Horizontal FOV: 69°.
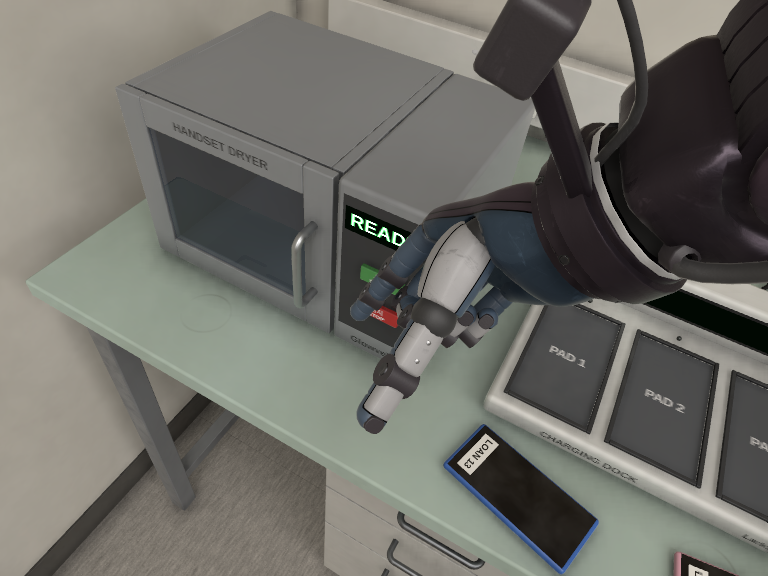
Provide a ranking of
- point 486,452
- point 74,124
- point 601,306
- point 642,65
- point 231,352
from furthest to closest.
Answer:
point 74,124, point 601,306, point 231,352, point 486,452, point 642,65

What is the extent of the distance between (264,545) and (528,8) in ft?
4.44

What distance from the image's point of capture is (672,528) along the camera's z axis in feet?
1.85

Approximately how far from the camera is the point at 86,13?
74.3cm

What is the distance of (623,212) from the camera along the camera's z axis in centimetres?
17.2

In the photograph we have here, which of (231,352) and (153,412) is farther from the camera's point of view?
(153,412)

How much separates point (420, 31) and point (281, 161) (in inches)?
23.37

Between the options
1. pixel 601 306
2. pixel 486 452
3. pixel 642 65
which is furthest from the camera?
pixel 601 306

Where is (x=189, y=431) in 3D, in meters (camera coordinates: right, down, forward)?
(-0.506, 0.374, 1.442)

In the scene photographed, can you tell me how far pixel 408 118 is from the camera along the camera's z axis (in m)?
0.60

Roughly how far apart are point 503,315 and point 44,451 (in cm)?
87.4

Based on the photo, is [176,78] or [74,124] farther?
[74,124]

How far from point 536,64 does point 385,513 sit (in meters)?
0.81

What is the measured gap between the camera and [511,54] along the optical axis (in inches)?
5.39

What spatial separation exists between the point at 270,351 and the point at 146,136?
0.28 m

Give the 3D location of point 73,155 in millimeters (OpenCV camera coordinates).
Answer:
(-457, -195, 816)

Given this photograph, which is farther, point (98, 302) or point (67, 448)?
point (67, 448)

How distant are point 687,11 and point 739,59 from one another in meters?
0.83

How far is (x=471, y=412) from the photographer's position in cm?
63.5

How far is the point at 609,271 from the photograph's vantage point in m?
0.18

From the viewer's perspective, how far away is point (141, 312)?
0.69 m

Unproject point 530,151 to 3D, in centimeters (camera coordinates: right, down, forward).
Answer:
(27.0, -25.1, 102.0)

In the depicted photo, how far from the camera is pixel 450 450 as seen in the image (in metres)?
0.60
